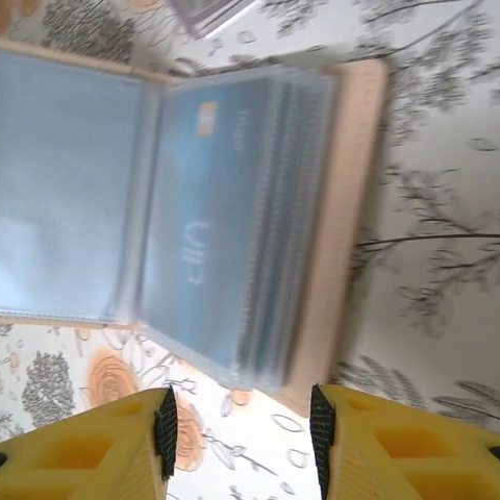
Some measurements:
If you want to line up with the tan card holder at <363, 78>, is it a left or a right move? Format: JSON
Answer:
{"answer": "right"}
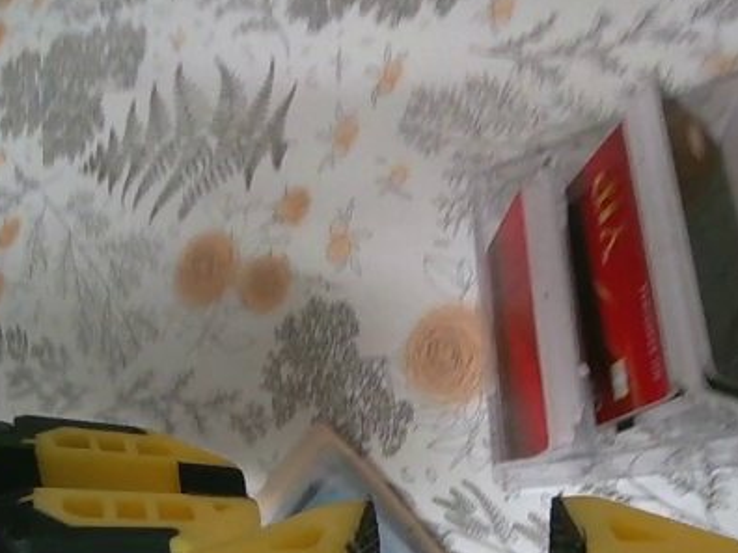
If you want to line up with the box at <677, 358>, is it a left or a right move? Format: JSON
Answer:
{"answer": "right"}
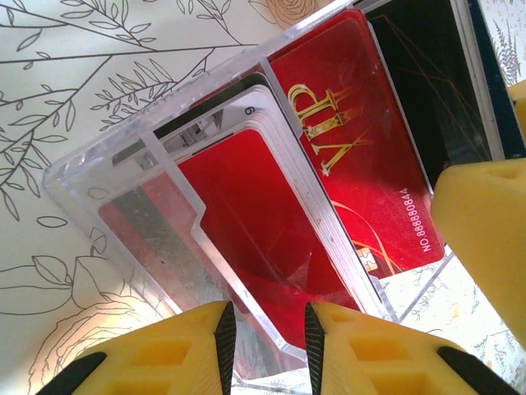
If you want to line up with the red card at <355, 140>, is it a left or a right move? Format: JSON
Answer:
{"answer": "right"}
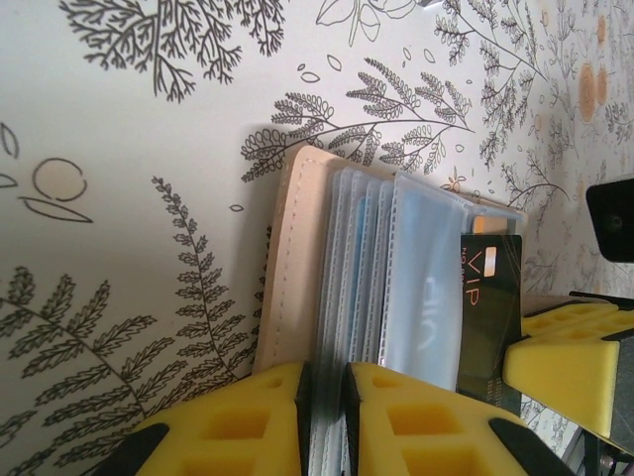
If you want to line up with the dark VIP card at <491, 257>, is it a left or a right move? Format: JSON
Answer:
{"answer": "right"}
